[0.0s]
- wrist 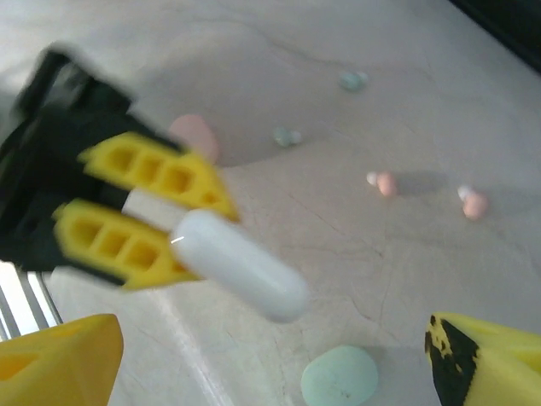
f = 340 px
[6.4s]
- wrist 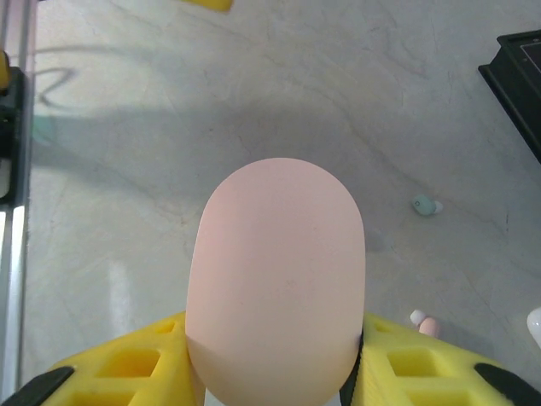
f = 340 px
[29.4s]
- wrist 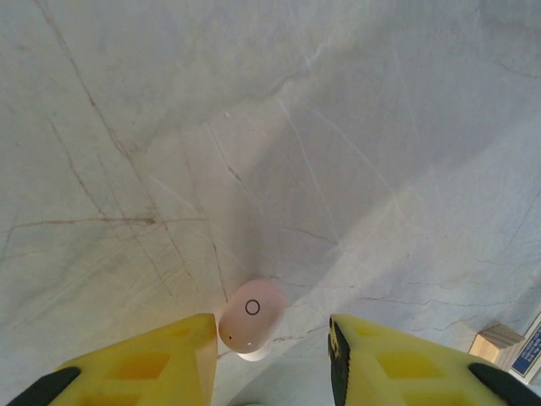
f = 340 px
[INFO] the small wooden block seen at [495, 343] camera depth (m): 0.198
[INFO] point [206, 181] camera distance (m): 0.082
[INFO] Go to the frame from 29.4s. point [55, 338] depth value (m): 0.079
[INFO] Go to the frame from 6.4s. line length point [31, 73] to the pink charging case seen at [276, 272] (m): 0.501
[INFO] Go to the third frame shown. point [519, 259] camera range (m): 0.192
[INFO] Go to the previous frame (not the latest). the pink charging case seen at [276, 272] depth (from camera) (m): 0.075
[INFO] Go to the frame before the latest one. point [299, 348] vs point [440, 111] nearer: point [299, 348]
